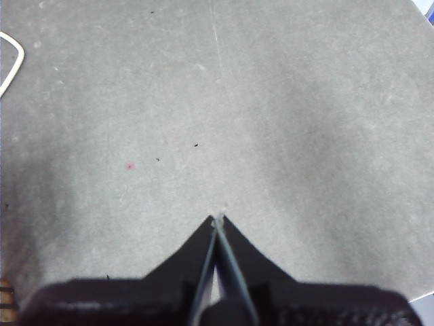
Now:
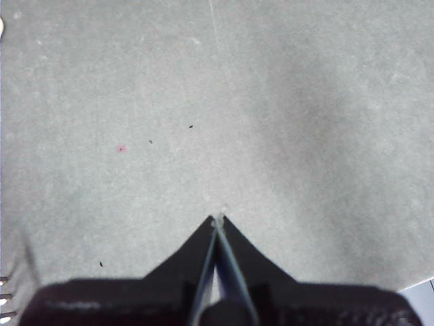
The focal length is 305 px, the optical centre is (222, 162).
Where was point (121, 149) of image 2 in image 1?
[129, 167]
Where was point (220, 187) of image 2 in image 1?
[223, 203]
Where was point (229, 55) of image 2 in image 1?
[232, 79]
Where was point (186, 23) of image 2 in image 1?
[192, 51]
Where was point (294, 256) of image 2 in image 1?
[296, 270]
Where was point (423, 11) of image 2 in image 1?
[415, 37]
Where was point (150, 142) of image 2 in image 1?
[158, 160]
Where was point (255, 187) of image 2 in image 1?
[257, 202]
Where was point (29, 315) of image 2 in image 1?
on the gripper
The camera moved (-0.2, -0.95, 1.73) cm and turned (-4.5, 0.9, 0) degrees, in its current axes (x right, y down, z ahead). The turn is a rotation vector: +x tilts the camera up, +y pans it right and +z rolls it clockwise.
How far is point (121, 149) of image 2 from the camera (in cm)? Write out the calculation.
Match in image 1: (129, 167)
Lens distortion: small
Without the rotation = (129, 167) rotated by (4.5, -0.9, 0) degrees = (124, 143)
Parallax in y = 143 − 149 = -6 px, too small to triangulate
Depth ≈ 37.2 cm
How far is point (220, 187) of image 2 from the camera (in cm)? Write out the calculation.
Match in image 1: (223, 203)
Lens distortion: small
Without the rotation = (223, 203) rotated by (4.5, -0.9, 0) degrees = (218, 179)
Parallax in y = 179 − 187 = -8 px, too small to triangulate
Depth ≈ 35.4 cm
